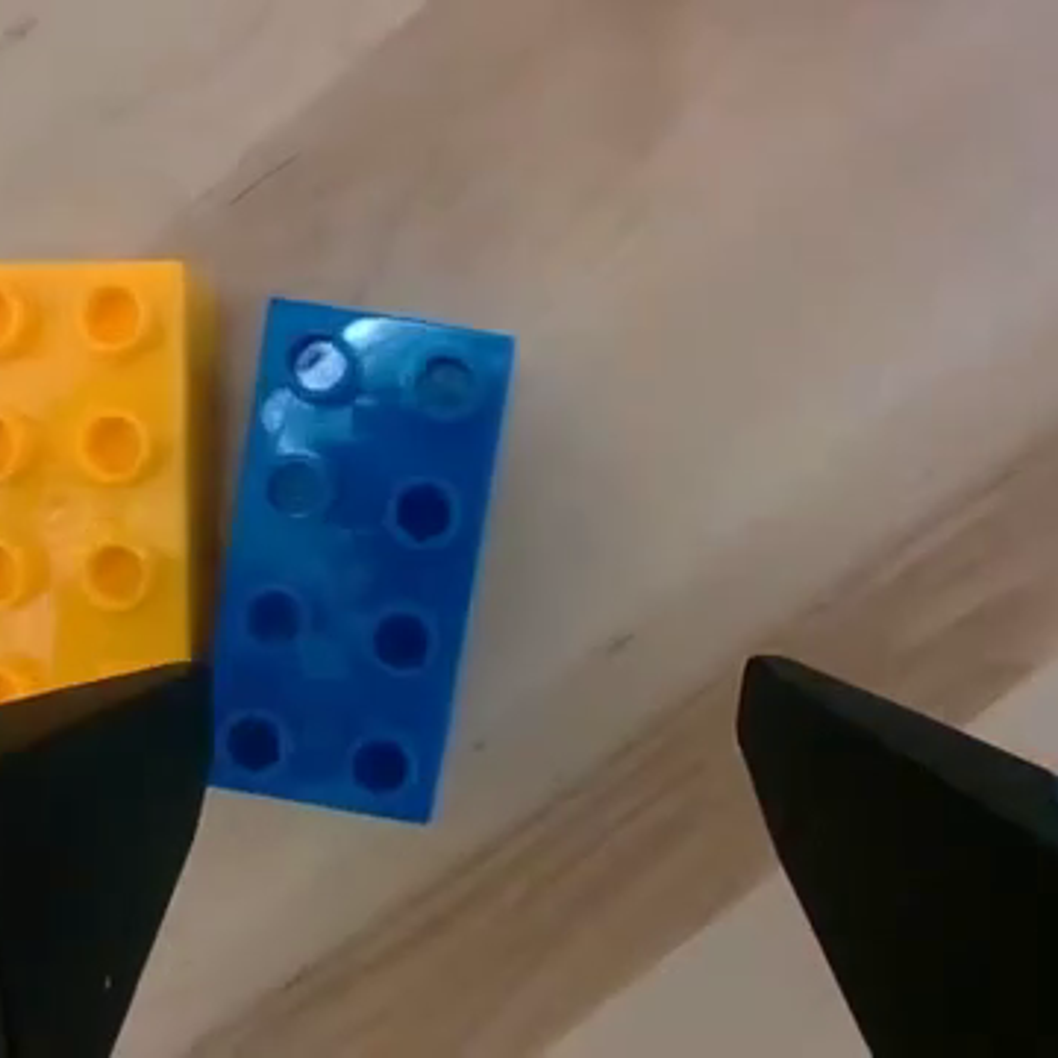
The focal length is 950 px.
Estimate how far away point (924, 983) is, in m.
0.076
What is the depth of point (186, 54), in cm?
14.9
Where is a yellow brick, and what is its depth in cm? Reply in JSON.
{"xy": [74, 336], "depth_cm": 13.1}
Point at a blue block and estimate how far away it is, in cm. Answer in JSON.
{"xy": [383, 386], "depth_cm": 12.6}
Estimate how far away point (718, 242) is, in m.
0.147
